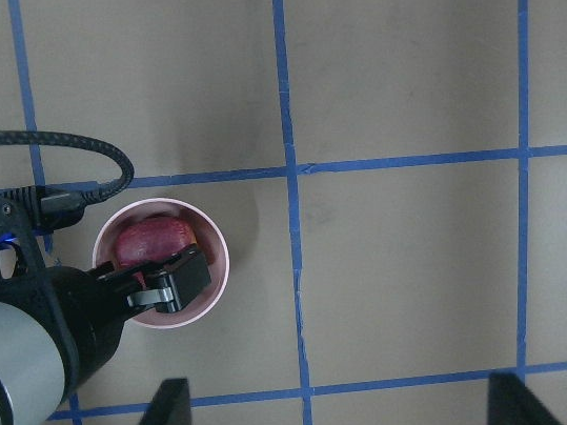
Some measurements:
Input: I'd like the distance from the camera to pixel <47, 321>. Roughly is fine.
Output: Approx. 0.26 meters
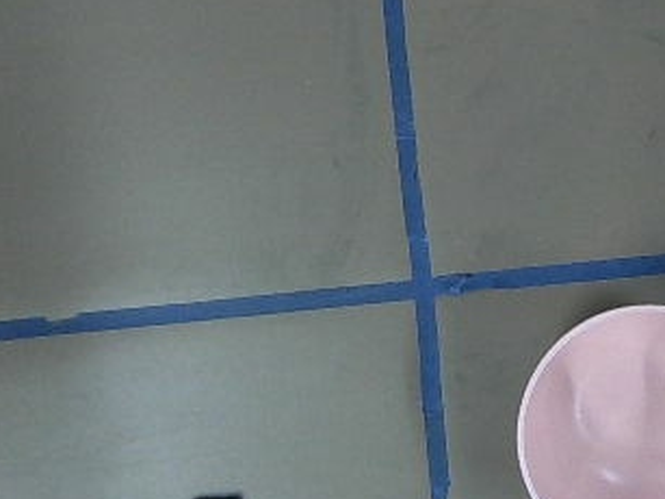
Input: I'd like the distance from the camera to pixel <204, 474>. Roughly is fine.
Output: Approx. 0.53 meters
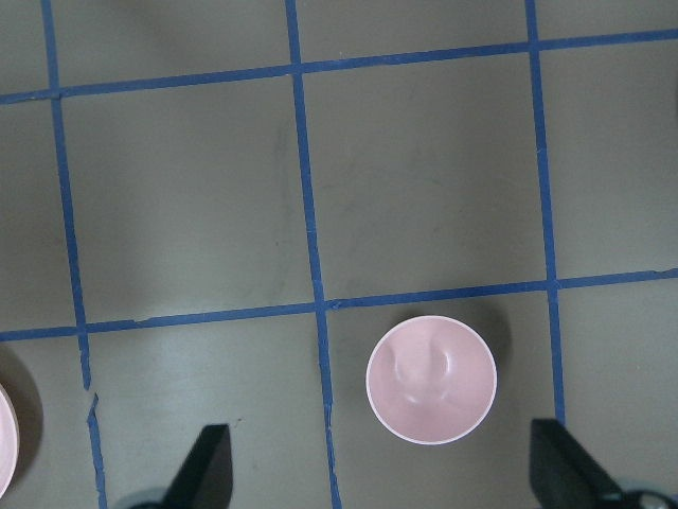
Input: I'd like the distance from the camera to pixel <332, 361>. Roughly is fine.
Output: Approx. 0.50 meters
